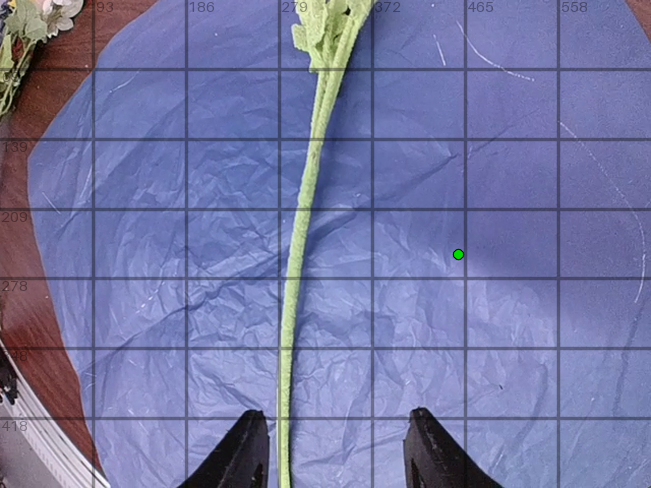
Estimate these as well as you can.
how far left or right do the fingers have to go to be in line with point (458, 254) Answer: Right 2.5 inches.
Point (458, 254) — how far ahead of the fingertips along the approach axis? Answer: 3.6 inches.
